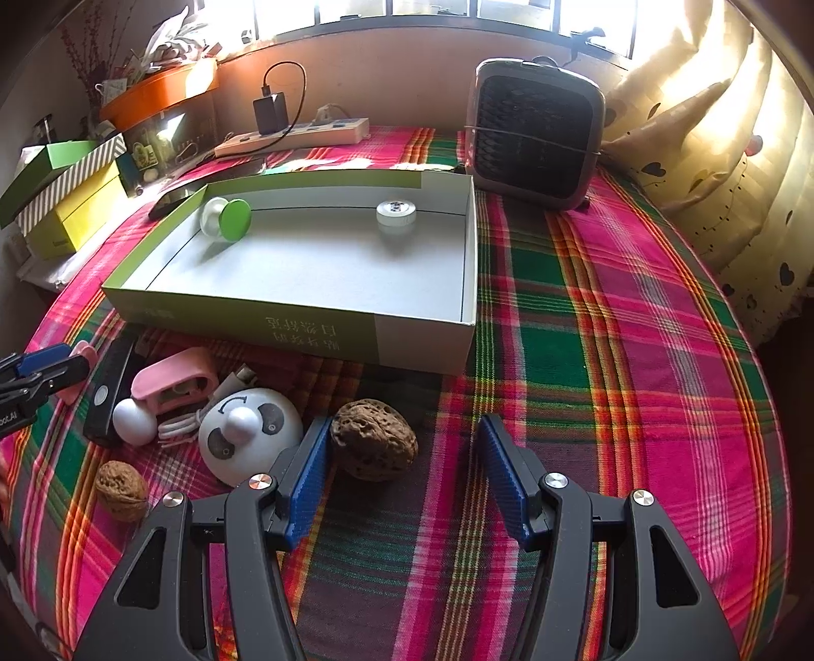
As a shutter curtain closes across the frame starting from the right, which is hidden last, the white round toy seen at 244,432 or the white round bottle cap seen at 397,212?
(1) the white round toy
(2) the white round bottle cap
(1) the white round toy
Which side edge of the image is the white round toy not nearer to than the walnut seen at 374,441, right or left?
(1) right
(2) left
(1) right
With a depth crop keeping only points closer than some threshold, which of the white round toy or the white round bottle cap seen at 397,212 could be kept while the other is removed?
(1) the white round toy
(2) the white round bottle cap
(1) the white round toy
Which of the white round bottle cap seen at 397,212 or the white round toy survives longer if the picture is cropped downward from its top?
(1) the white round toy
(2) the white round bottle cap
(1) the white round toy
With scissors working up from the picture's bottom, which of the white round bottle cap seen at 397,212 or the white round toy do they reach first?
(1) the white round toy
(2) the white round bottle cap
(1) the white round toy
